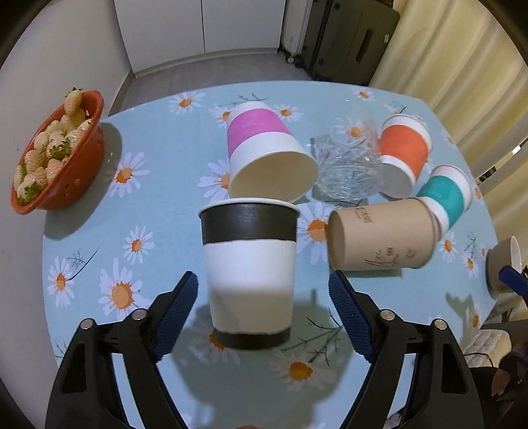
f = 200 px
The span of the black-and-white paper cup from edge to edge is 0.052m.
